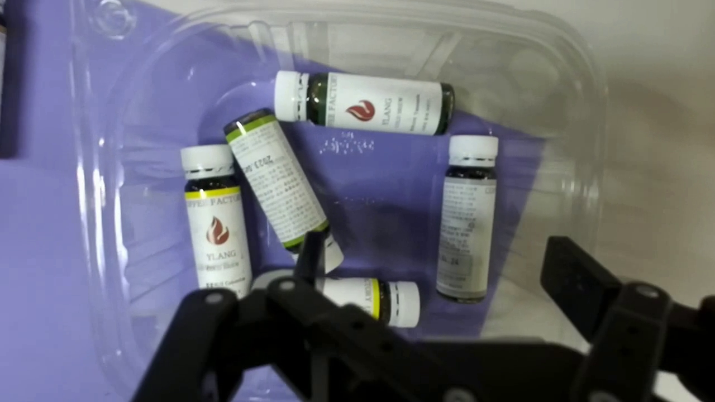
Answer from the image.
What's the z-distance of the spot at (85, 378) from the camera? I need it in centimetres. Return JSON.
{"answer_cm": 20.8}
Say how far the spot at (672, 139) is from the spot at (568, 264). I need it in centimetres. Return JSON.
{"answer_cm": 13.4}
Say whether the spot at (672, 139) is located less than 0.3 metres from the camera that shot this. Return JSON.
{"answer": true}
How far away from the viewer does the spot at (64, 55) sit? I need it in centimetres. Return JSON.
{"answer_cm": 18.6}
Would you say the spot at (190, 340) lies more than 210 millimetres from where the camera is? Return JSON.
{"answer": false}
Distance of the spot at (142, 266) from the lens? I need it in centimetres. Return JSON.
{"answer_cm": 20.2}
